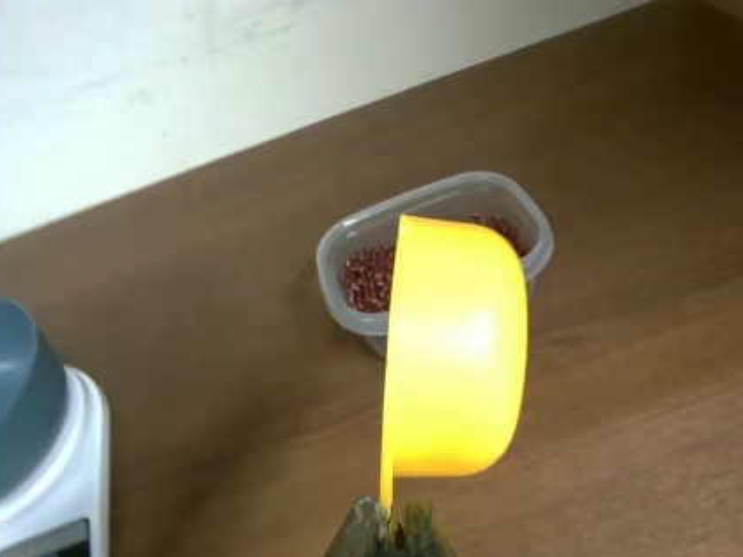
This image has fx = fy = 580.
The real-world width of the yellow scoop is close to 2.4cm.
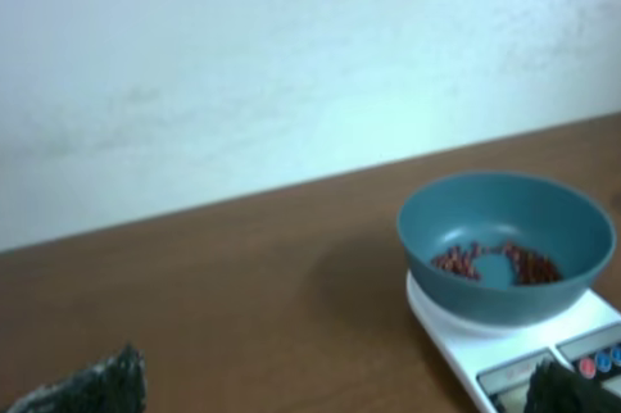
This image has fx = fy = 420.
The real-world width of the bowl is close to 15.3cm.
